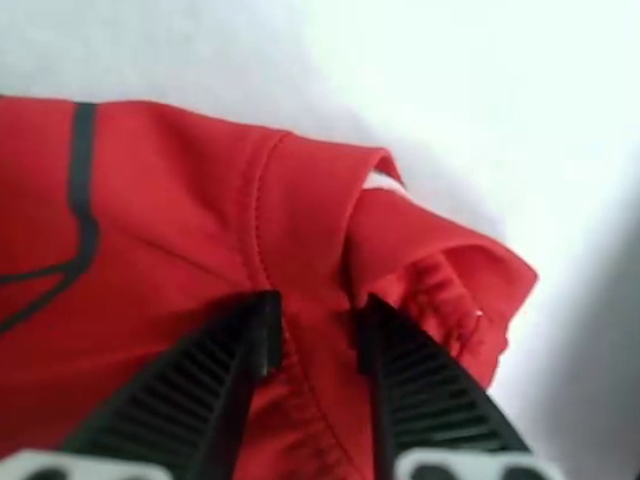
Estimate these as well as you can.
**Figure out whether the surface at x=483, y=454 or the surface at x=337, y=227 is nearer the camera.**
The surface at x=483, y=454

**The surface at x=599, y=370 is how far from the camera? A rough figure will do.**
131 millimeters

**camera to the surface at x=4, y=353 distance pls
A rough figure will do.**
125 millimeters

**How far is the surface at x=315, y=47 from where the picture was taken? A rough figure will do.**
108 millimeters

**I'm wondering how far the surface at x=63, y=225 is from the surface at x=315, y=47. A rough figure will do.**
67 millimeters

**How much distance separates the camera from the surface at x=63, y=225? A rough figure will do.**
116 millimeters

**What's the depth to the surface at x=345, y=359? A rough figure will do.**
127 millimeters

